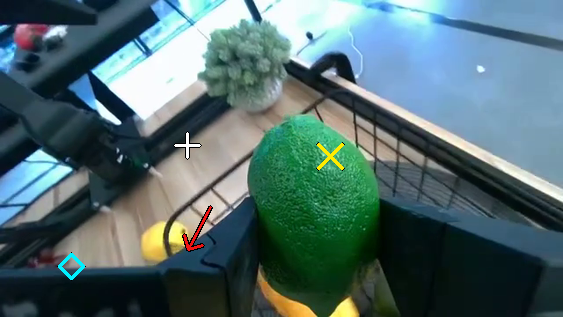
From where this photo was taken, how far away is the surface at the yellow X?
3.5 inches
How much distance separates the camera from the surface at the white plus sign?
21.3 inches
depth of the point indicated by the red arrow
2.6 inches
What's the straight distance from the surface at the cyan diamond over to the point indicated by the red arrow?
21.3 inches
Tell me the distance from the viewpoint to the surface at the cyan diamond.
18.2 inches
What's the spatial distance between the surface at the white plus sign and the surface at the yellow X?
19.5 inches
